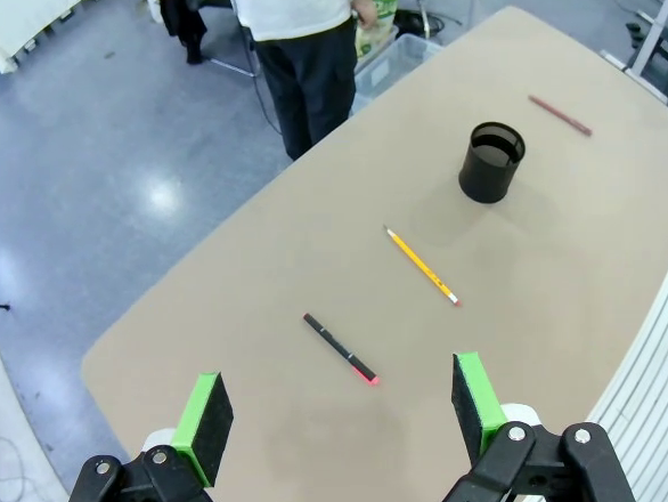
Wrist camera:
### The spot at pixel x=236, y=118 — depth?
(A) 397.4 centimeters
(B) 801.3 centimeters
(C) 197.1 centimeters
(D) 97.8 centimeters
C

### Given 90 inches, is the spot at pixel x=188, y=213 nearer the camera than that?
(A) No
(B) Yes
B

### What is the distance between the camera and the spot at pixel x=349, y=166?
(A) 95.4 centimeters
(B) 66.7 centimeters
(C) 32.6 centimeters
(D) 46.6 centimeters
B

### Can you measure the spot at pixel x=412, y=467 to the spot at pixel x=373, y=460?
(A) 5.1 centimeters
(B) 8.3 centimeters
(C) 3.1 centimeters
A

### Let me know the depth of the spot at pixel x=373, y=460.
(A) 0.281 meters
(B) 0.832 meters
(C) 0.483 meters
C

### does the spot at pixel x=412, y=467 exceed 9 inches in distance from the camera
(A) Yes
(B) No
A

